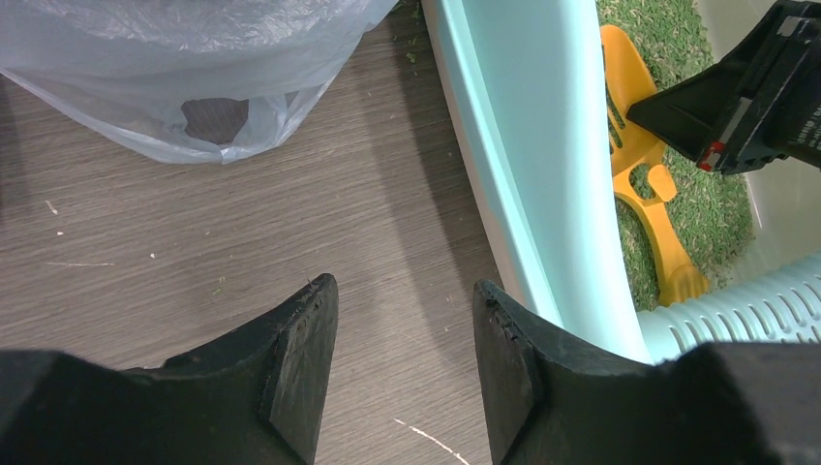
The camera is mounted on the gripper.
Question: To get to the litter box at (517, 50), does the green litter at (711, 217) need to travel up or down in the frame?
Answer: up

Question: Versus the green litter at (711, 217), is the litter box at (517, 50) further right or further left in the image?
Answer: left

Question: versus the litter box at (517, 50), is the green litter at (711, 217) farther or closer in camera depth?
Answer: farther

